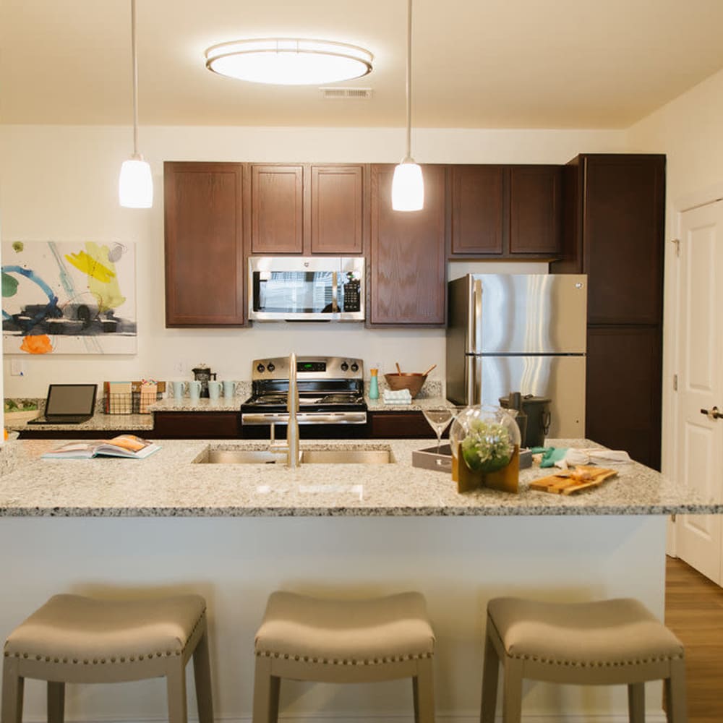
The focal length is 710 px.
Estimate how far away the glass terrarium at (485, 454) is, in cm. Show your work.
Edges: (485, 405), (485, 488)
Actual span ~ 23.6 cm
Span in pixels = 488 - 405 = 83 px
Depth = focal length * actual span / span in pixels = 710 * 23.6 / 83 = 201.9 cm
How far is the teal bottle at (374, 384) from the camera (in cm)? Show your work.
Edges: (374, 368), (374, 400)
Actual span ~ 20.5 cm
Span in pixels = 400 - 368 = 32 px
Depth = focal length * actual span / span in pixels = 710 * 20.5 / 32 = 454.8 cm
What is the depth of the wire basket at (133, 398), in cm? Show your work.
Edges: (102, 397), (162, 396)
Actual span ~ 39.4 cm
Span in pixels = sqrt((162 - 102)**2 + (397 - 396)**2) = 60 px
Depth = focal length * actual span / span in pixels = 710 * 39.4 / 60 = 466.2 cm
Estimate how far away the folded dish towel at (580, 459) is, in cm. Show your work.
Edges: (533, 458), (630, 458)
Actual span ~ 33.1 cm
Span in pixels = 630 - 533 = 97 px
Depth = focal length * actual span / span in pixels = 710 * 33.1 / 97 = 242.3 cm
